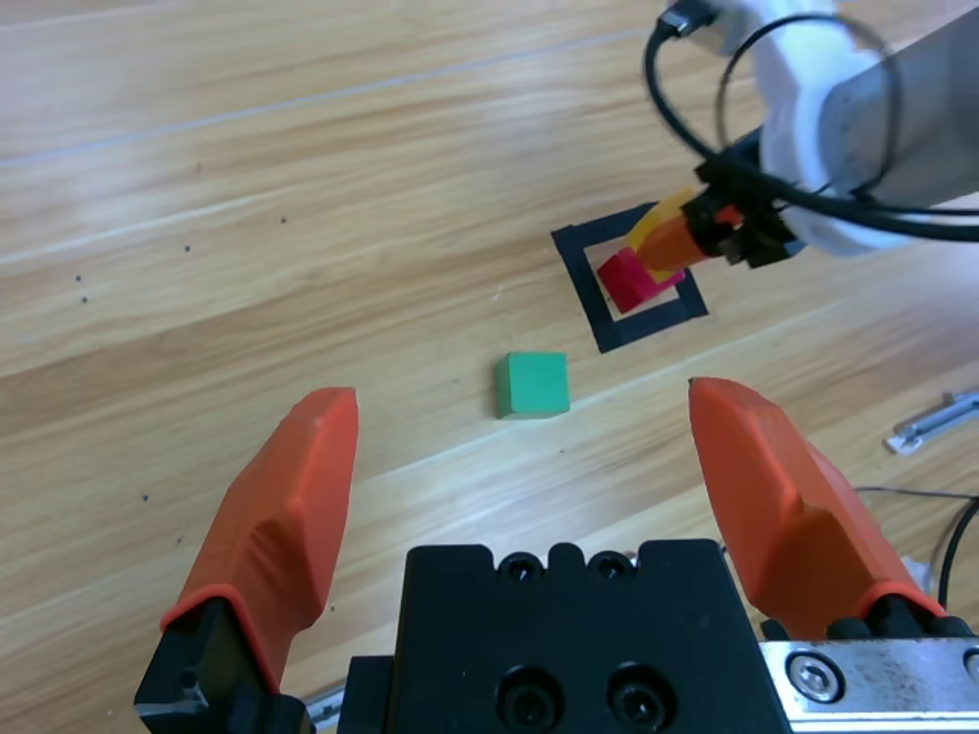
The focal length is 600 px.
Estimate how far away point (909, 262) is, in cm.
53.5
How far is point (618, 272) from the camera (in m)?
0.446
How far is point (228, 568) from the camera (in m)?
0.086
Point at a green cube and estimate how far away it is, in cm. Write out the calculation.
Position in the image: (531, 378)
Edges: (496, 387), (568, 382)
Span in pixels = √((568 − 496)² + (387 − 382)²) = 72 px
Real span ≈ 5.0 cm
Distance = focal length × real span ÷ span in pixels = 600 × 5.0 ÷ 72 = 41.7 cm
